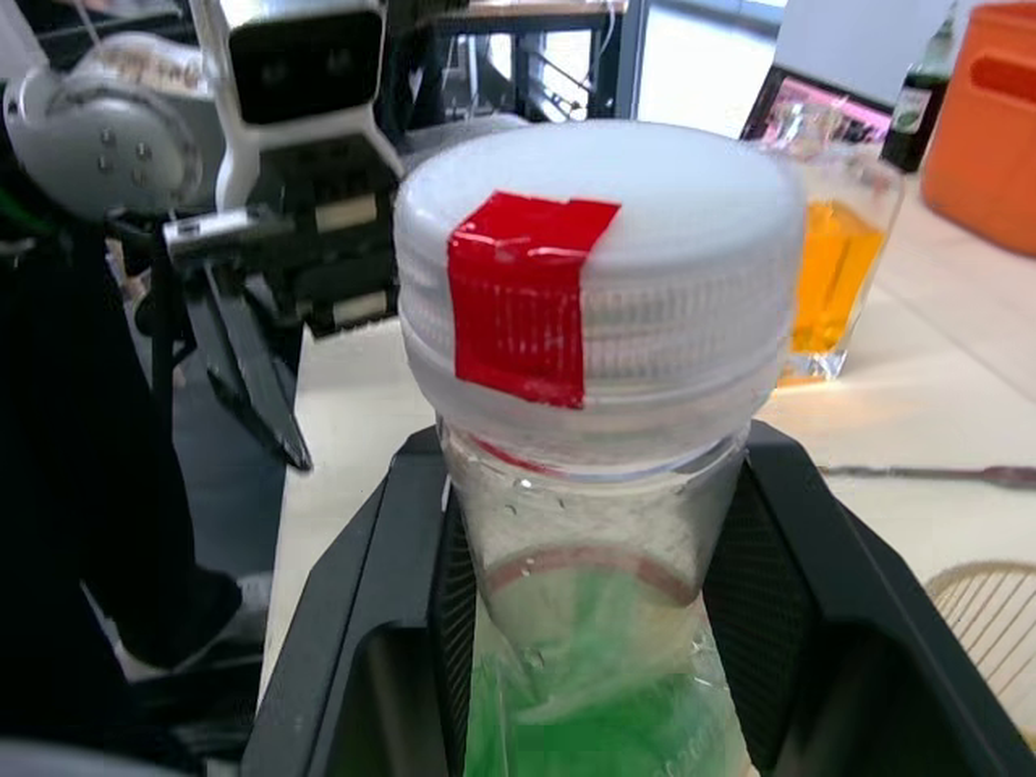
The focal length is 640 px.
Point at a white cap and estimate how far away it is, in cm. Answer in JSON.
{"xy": [667, 340], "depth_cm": 5.4}
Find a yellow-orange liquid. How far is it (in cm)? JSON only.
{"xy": [844, 243], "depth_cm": 30.3}
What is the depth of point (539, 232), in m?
0.055
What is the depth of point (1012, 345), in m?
0.387
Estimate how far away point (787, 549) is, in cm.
6.2
